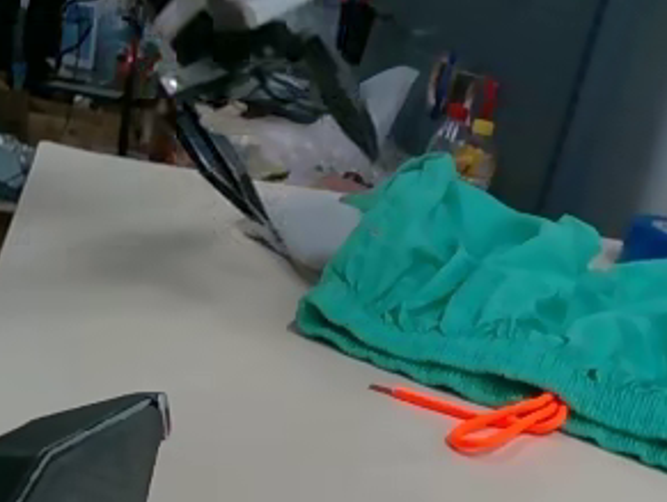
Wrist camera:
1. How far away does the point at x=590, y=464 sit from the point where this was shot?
38.8 cm
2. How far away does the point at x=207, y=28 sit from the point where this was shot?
44.8 cm
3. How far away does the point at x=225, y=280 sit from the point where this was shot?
53.1 cm
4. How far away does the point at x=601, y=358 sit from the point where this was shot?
45.0 cm
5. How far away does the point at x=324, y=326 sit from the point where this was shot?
47.1 cm
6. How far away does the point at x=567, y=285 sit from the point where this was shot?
50.6 cm
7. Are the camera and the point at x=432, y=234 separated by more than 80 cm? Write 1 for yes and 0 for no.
0
